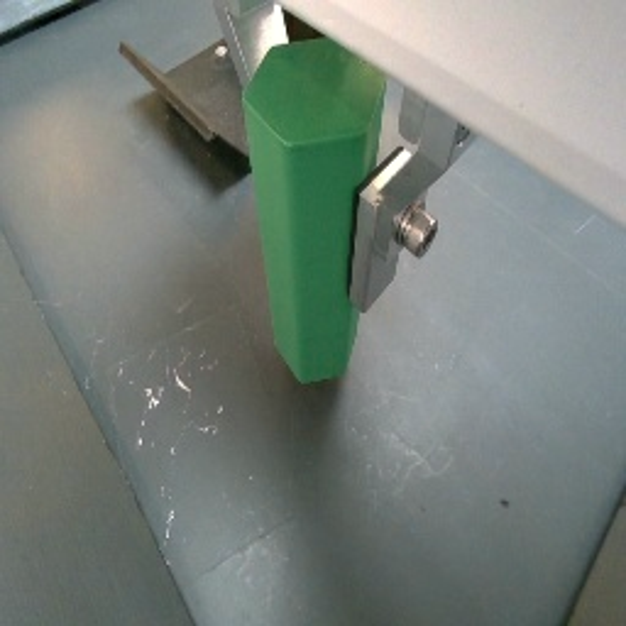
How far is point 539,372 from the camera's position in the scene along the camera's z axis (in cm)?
19.8

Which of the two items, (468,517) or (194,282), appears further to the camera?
(194,282)

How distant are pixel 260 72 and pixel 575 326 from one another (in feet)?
0.65

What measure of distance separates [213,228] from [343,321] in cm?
12.4

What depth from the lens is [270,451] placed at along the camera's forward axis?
184mm

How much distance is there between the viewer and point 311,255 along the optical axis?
134 mm

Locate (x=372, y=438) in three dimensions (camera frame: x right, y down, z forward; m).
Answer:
(0.033, 0.046, 0.185)

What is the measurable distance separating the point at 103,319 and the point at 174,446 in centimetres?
7.8

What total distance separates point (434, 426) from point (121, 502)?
0.476 ft

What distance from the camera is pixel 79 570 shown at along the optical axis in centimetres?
13.6

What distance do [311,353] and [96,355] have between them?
124mm

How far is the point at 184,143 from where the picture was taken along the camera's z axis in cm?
28.8

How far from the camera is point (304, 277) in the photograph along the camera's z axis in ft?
0.46

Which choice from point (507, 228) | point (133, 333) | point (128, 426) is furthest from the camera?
point (507, 228)

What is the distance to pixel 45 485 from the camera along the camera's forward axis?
14.9cm

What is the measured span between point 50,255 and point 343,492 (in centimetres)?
21.3

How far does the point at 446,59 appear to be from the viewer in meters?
0.07

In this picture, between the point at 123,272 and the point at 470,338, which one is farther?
the point at 123,272

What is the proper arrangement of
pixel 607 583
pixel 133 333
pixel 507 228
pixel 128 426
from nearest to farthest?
pixel 607 583 < pixel 128 426 < pixel 133 333 < pixel 507 228

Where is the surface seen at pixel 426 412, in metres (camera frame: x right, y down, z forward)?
(0.060, 0.037, 0.191)

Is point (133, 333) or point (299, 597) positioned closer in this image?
point (299, 597)

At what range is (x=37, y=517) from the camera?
14.0 cm

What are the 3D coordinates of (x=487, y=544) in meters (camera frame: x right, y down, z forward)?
(0.079, 0.075, 0.164)
